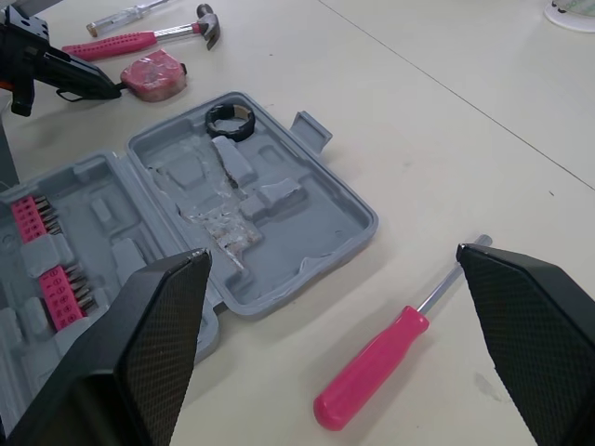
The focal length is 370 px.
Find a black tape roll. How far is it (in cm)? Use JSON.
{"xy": [224, 111], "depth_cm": 33.5}
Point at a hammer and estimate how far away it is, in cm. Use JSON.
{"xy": [125, 44], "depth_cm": 41.2}
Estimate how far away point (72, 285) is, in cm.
23.6
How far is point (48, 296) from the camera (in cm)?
23.0
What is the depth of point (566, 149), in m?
0.32
